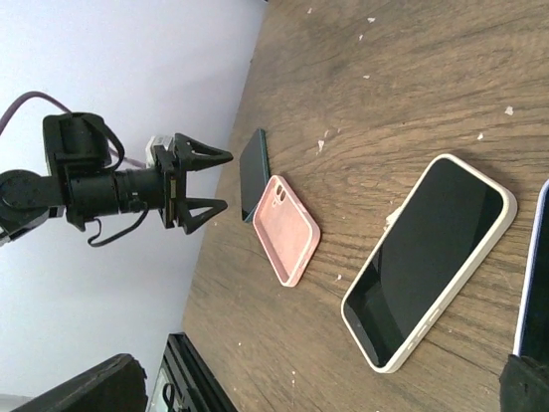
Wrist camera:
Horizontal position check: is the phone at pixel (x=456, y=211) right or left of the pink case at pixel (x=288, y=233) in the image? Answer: right
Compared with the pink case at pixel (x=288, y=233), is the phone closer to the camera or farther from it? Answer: closer
